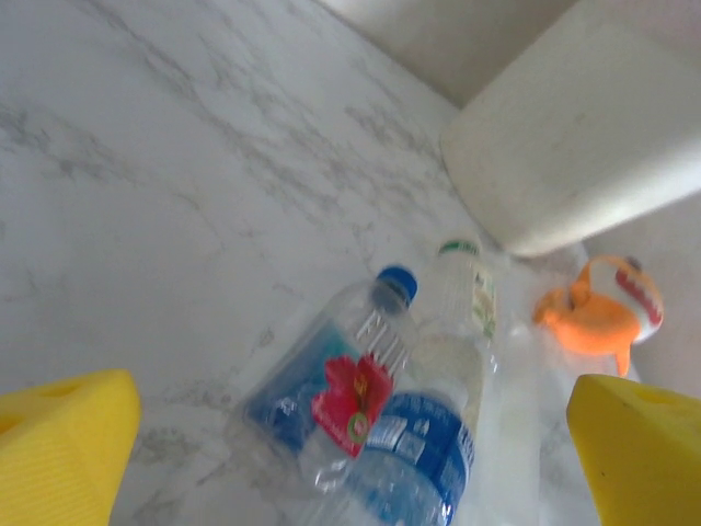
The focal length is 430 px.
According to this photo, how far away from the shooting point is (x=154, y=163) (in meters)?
0.26

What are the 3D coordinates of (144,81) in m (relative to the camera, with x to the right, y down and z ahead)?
(-0.136, -0.119, 0.282)

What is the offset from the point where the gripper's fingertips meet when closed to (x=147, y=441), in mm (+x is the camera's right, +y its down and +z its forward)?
(-92, 51, 96)

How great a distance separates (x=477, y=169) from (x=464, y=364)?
0.28m

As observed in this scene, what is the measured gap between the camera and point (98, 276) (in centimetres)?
20.9

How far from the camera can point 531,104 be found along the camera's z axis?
17.56 inches

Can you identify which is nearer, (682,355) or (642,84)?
(642,84)

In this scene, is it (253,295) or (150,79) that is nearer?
(253,295)

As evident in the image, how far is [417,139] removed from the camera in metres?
0.51

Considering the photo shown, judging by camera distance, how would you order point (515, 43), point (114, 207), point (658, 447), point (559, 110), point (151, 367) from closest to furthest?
point (658, 447) → point (151, 367) → point (114, 207) → point (559, 110) → point (515, 43)

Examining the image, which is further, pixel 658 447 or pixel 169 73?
pixel 169 73

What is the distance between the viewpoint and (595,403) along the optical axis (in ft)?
0.28

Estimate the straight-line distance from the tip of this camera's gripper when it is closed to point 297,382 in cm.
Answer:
10.8

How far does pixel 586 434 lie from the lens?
3.55 inches

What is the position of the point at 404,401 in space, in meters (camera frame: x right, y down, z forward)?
(0.031, 0.078, 0.239)

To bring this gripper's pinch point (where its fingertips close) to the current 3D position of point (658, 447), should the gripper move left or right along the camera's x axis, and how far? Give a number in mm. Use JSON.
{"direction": "right", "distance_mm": 50}

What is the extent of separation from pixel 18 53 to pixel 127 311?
159 mm

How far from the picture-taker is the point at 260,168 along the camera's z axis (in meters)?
0.32

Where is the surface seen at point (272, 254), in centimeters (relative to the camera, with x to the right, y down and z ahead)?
(-5.1, -0.4, 28.7)

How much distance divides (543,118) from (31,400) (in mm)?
473

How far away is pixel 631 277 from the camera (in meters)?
0.55

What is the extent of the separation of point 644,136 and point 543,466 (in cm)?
31.3

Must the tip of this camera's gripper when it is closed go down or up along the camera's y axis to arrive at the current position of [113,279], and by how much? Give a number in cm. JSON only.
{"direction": "up", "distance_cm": 2.0}

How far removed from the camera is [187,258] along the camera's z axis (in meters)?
0.24

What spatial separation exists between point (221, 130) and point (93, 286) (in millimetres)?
151

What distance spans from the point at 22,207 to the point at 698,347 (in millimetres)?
833

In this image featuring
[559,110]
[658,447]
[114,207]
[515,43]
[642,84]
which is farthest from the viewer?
[515,43]
